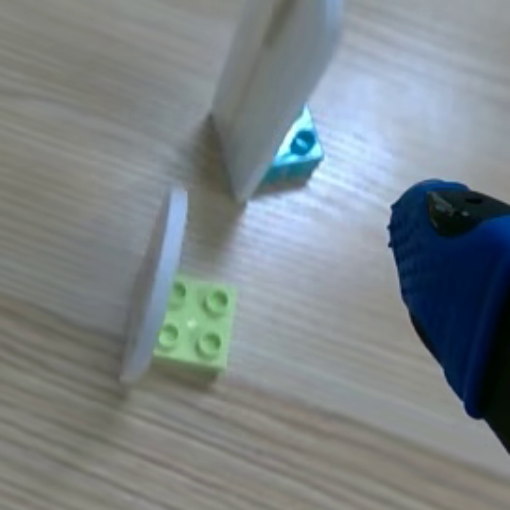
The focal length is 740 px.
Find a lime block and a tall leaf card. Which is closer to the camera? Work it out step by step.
Lime block: at (197, 321), depth ≈ 29.6 cm
Tall leaf card: at (278, 51), depth ≈ 25.2 cm
Comparison: 25.2 < 29.6
Closer to the camera: tall leaf card
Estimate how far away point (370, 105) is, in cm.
35.5
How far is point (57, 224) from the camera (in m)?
0.31
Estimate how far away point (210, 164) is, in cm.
33.3
